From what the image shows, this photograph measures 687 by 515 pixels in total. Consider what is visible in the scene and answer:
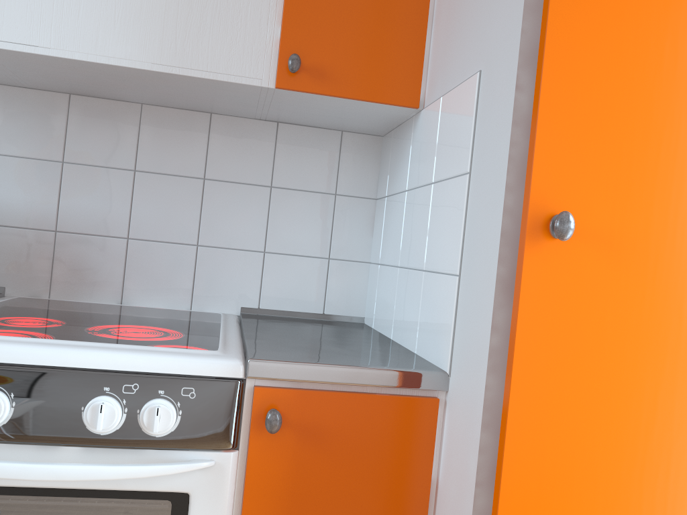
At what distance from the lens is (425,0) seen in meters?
1.38

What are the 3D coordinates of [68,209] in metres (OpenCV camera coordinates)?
(-0.69, -0.11, 1.60)

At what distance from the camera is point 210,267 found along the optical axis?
1.66m

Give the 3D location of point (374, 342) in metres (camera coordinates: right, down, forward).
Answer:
(0.11, 0.21, 1.35)

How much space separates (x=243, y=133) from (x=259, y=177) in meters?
0.13

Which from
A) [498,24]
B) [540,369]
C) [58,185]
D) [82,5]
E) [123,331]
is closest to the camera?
[540,369]

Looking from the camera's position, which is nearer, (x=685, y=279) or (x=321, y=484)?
(x=685, y=279)

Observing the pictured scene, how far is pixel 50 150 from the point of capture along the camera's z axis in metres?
1.59

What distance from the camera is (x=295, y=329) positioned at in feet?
4.73

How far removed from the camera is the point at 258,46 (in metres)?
1.33

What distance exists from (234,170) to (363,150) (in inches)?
14.8

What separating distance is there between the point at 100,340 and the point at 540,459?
743 mm

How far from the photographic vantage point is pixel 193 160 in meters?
1.65

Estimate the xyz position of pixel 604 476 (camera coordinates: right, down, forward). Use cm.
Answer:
(39, 32, 83)

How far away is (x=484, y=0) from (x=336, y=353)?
2.35ft

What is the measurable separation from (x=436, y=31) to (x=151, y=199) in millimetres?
859

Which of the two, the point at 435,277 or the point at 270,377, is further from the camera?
the point at 435,277

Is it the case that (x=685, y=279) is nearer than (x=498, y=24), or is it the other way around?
(x=685, y=279)

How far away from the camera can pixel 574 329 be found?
829mm

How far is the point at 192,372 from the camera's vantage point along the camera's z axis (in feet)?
3.28

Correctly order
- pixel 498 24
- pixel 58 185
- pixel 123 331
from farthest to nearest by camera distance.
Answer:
1. pixel 58 185
2. pixel 123 331
3. pixel 498 24

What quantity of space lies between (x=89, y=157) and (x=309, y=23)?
0.71 meters

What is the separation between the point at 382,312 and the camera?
5.08 ft
